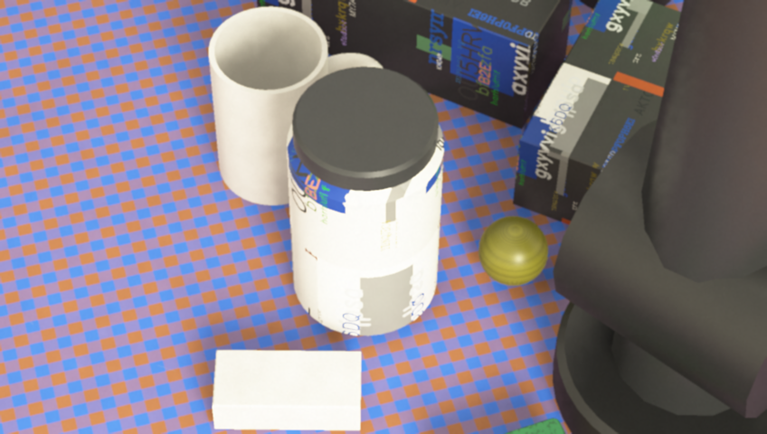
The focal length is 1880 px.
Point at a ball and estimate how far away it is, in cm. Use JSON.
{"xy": [513, 250], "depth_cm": 105.2}
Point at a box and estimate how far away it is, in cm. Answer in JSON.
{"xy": [287, 390], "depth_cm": 100.8}
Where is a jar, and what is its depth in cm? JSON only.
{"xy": [364, 200], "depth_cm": 95.8}
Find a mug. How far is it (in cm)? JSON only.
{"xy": [260, 115], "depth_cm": 105.1}
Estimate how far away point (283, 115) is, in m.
1.053
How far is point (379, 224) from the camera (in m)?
0.972
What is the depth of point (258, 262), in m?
1.089
